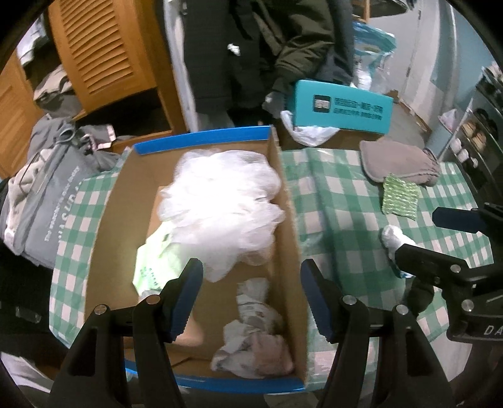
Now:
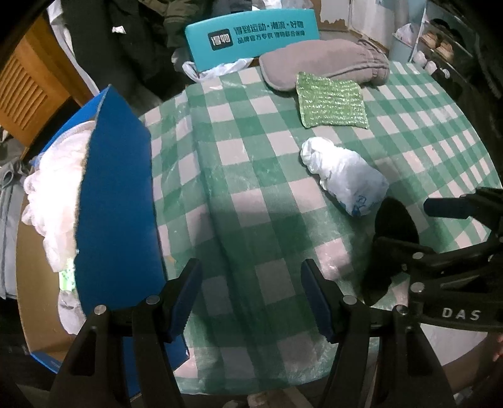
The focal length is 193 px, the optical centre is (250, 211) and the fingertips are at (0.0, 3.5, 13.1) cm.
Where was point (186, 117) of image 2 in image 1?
[309, 177]
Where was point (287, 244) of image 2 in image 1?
[369, 287]
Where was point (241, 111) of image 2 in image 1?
[347, 188]
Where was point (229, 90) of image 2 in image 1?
[339, 166]
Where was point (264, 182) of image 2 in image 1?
[361, 247]
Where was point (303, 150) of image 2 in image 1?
[384, 232]
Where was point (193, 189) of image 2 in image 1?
[318, 240]
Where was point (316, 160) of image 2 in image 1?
[392, 240]
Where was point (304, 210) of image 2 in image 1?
[379, 269]
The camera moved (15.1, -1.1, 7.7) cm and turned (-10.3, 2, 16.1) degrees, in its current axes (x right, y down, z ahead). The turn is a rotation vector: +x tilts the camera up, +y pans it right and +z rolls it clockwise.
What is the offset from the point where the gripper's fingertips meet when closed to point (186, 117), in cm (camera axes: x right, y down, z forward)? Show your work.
In image 1: (309, 177)
Lens distortion: too large to triangulate
Estimated depth ≈ 22.9 cm
Right of the camera ≈ -8.7 cm
Down from the camera ≈ -12.7 cm
From the fingertips = (right, down, depth) − fingertips = (-8.7, -12.7, 22.9) − (0.0, 3.5, 13.1) = (-8.7, -16.2, 9.8) cm
Between the fingers? no
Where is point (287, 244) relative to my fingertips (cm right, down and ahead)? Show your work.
In image 1: (369, 287)
Lens distortion: too large to triangulate
Estimated depth ≈ 16.9 cm
Right of the camera = (x − centre x) × depth ÷ focal length = (287 − 250) × 16.9 ÷ 193 = 3.2 cm
Down from the camera = (y − centre y) × depth ÷ focal length = (244 − 211) × 16.9 ÷ 193 = 2.9 cm
From the fingertips = (right, down, depth) − fingertips = (3.2, 2.9, 16.9) − (0.0, 3.5, 13.1) = (3.2, -0.6, 3.8) cm
Between the fingers? no
